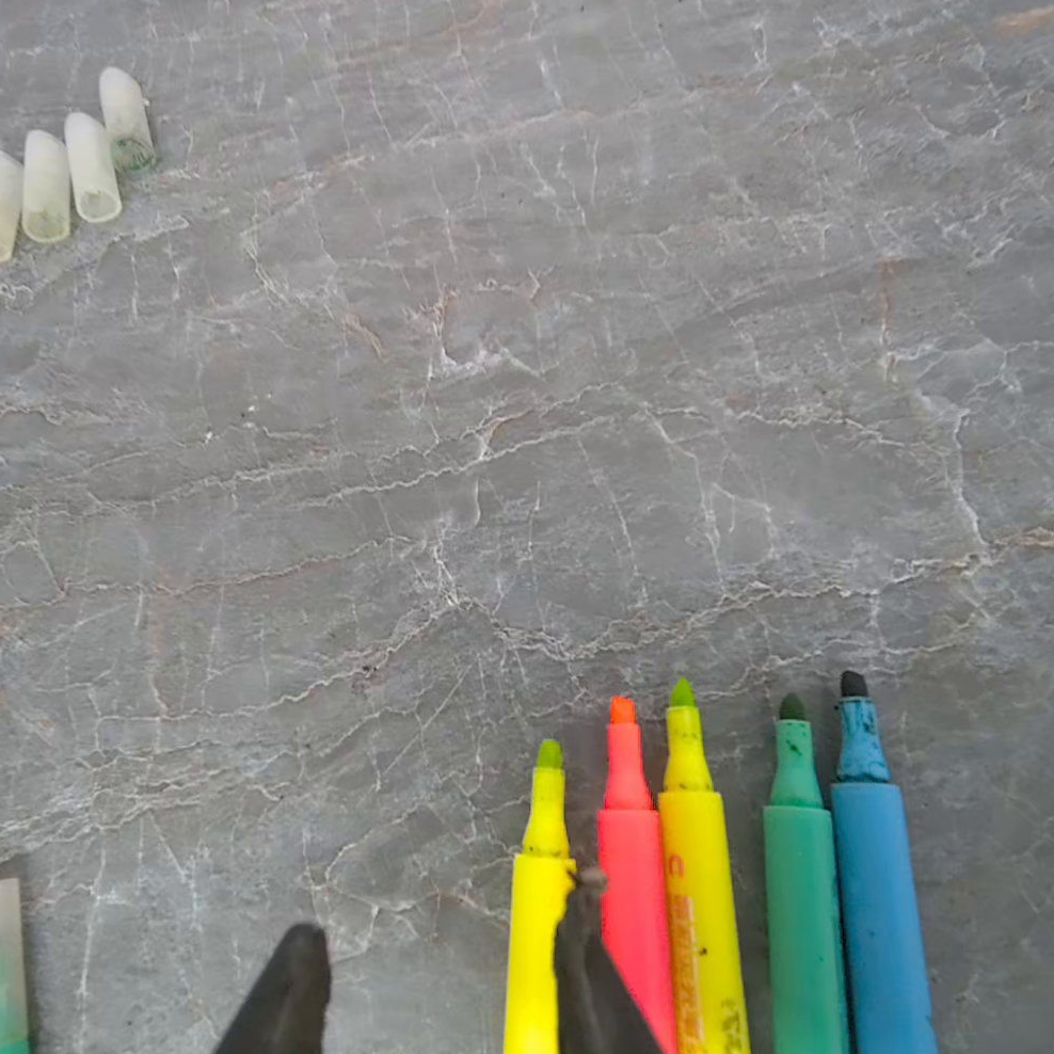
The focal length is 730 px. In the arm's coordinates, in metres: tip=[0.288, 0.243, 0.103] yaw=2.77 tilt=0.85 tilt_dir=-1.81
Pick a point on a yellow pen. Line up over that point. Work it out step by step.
Yellow pen: at (544, 874)
Going straight down, the gripper lands at: (481, 913)
Offset right in the image ≈ 0.016 m
Offset up in the image ≈ 0.008 m
Image right, in the arm's axes = (cos(yaw), sin(yaw)) = (cos(2.77), sin(2.77)) = (-0.932, 0.363)
Image up, in the arm's axes = (-sin(yaw), cos(yaw)) = (-0.363, -0.932)
Move = offset right × image right + offset up × image up = 0.016 × (-0.932, 0.363) + 0.008 × (-0.363, -0.932) = (-0.018, -0.002) m
Target = tip + move = (0.288, 0.243) + (-0.018, -0.002) = (0.270, 0.241) m
Distance to move = √((-0.018)² + (-0.002)²) = 0.018 m
Already lined up (within 0.02 m)? 0.018 < 0.02, so yes
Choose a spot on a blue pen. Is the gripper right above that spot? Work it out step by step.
Blue pen: at (878, 891)
Going straight down, the gripper lands at: (481, 913)
Offset right in the image ≈ 0.088 m
Offset up in the image ≈ 0.004 m
Image right, in the arm's axes = (cos(yaw), sin(yaw)) = (cos(2.77), sin(2.77)) = (-0.932, 0.363)
Image up, in the arm's axes = (-sin(yaw), cos(yaw)) = (-0.363, -0.932)
Move = offset right × image right + offset up × image up = 0.088 × (-0.932, 0.363) + 0.004 × (-0.363, -0.932) = (-0.083, 0.028) m
Target = tip + move = (0.288, 0.243) + (-0.083, 0.028) = (0.205, 0.271) m
Distance to move = √((-0.083)² + 0.028²) = 0.088 m
Lined up (within 0.02 m)? 0.088 ≥ 0.02, so no
